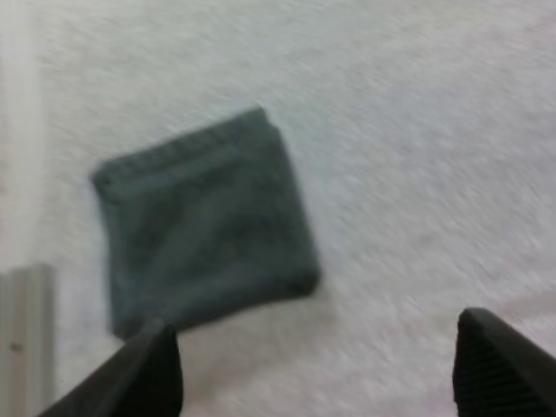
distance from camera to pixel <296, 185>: 39.5 cm.
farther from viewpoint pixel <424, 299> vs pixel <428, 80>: Pixel <428, 80>.
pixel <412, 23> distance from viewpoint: 47.1 cm.
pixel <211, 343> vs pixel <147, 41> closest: Pixel <211, 343>.
